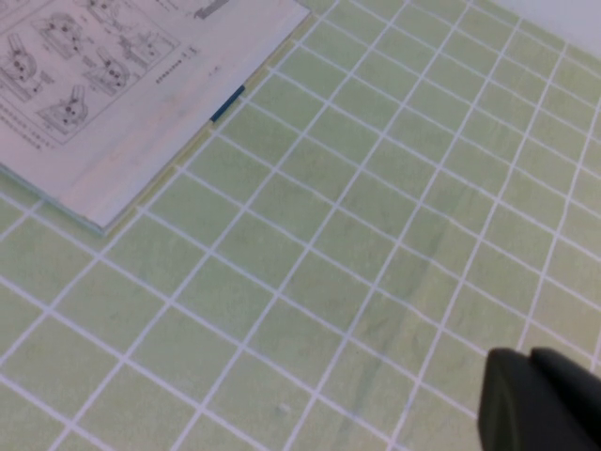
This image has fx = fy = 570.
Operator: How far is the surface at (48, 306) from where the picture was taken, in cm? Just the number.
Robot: 30.3
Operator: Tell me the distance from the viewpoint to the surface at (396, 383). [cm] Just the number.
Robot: 32.6
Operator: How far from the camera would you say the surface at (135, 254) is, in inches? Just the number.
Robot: 13.0
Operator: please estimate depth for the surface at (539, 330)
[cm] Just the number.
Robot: 36.6
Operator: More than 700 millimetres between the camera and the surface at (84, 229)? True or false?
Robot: False.
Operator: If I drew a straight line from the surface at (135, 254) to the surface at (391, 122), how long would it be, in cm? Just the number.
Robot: 21.6
